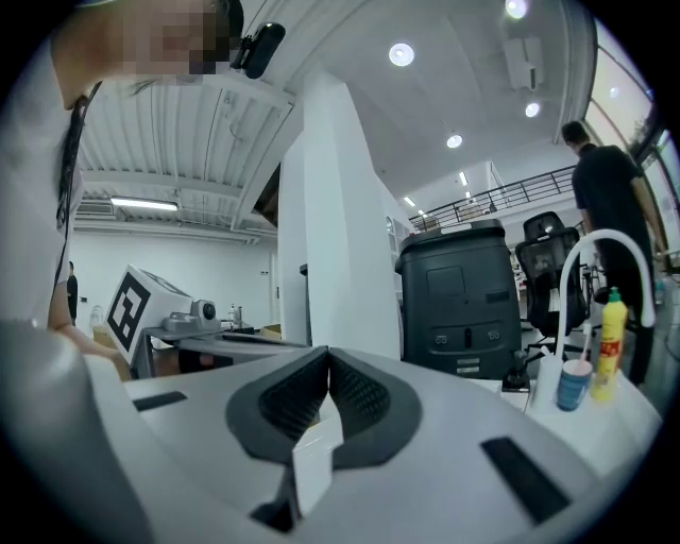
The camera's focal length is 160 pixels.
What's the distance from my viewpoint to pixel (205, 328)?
It's 12.8 centimetres away.
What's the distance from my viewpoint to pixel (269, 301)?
It's 371.0 centimetres away.
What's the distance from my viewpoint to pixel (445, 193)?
It's 491.5 centimetres away.
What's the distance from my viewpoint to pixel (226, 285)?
It's 319.9 centimetres away.
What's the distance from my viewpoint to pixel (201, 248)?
It's 297.4 centimetres away.
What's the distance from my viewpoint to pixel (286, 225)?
It's 140.2 centimetres away.
